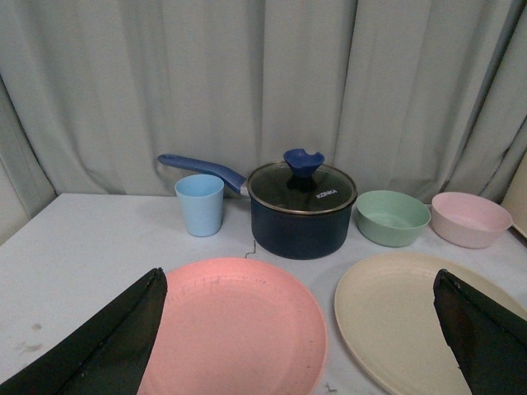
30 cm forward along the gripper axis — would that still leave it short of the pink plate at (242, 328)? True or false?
False

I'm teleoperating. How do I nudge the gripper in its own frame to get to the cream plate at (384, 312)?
14.3 cm to the right / 25.3 cm down / 20.6 cm forward

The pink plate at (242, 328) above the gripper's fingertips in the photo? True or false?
False

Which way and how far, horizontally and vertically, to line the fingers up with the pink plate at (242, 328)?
3.3 cm to the left / 25.4 cm down

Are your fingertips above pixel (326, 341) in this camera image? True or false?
True

